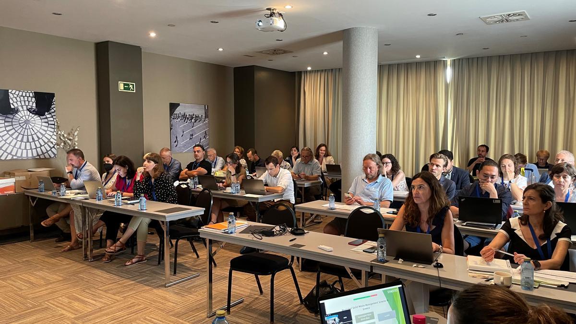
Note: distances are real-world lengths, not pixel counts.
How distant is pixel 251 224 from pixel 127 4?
139 inches

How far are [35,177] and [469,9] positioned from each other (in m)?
6.96

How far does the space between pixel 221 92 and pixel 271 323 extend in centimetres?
779

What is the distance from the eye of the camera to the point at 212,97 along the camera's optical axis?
10461 mm

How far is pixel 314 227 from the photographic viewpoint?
7398mm

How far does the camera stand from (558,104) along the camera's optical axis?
8984 millimetres

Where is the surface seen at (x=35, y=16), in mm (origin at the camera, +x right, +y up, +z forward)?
(-3646, 2105, 6156)

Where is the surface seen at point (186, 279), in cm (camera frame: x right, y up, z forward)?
(-115, -133, 484)

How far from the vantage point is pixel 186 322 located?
147 inches

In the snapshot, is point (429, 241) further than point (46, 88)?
No

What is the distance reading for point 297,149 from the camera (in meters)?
12.2

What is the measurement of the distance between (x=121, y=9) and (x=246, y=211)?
3338mm

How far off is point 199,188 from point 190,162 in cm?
233

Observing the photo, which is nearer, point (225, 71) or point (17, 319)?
point (17, 319)

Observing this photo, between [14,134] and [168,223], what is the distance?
4.13 metres

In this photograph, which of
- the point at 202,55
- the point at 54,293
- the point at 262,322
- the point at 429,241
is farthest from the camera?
the point at 202,55

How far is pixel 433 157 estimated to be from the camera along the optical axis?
223 inches

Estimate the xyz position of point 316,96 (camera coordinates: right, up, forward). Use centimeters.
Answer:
(80, 184, 1193)

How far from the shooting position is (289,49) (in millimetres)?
8773

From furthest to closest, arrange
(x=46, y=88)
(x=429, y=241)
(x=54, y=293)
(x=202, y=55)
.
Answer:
(x=202, y=55) > (x=46, y=88) > (x=54, y=293) > (x=429, y=241)

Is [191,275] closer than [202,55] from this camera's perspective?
Yes

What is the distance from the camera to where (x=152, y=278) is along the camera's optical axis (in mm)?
4902

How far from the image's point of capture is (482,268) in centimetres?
266
